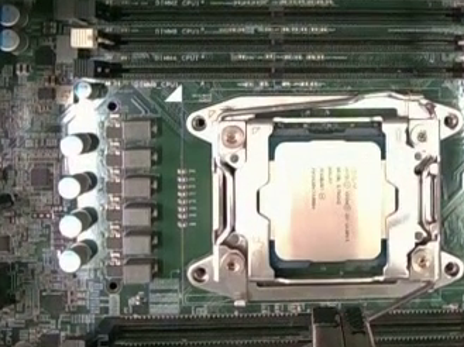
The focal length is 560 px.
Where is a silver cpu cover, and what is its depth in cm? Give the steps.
Position in the image: (327, 184)
Endpoints: (214, 198), (439, 196)
Size in pixels = sqrt((439 - 214)**2 + (198 - 196)**2) = 225 px
Actual size ~ 8.3 cm
Distance = focal length * actual size / size in pixels = 560 * 8.3 / 225 = 20.7 cm
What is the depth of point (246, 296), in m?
0.204
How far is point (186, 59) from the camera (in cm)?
20.6
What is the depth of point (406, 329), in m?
0.205
